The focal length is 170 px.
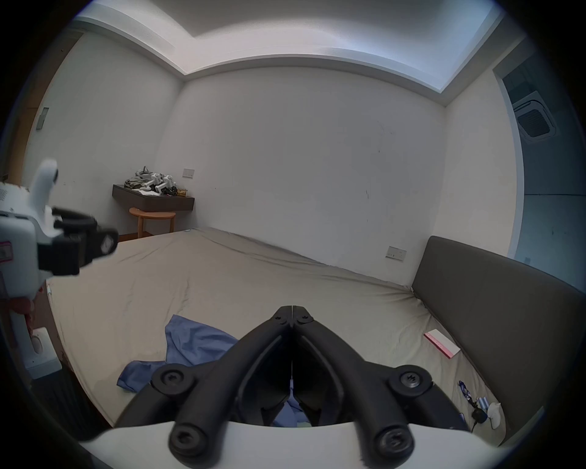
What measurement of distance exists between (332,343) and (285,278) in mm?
944

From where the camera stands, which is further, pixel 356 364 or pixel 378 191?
pixel 378 191

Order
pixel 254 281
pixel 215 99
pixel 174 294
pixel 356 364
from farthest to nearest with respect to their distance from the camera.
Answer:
pixel 215 99
pixel 254 281
pixel 174 294
pixel 356 364

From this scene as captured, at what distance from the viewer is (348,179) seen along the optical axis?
1303 mm

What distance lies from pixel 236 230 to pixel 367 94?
178.1 cm

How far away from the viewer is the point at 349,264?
1385 millimetres

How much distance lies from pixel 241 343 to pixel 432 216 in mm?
1663

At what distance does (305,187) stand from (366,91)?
1.121 metres

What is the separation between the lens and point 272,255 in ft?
4.222

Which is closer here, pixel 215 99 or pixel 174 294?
pixel 174 294

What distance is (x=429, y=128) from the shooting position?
1060 millimetres

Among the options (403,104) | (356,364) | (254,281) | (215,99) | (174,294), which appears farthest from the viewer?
(215,99)

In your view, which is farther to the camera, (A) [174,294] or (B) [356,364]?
(A) [174,294]

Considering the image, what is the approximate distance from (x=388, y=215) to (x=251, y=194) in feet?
3.887

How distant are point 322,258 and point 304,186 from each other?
62.1 cm

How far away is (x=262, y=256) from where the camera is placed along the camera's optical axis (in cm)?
121.3

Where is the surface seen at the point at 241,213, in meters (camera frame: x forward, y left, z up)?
(1.527, 0.468, 0.193)

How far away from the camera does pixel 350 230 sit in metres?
1.352

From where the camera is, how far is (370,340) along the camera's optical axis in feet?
1.863

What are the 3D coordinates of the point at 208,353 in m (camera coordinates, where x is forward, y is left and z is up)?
(0.362, 0.231, -0.324)

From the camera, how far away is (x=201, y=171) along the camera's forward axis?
157.0 cm

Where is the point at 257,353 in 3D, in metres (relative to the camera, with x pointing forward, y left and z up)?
(0.062, 0.015, -0.051)

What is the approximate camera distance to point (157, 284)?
552 millimetres
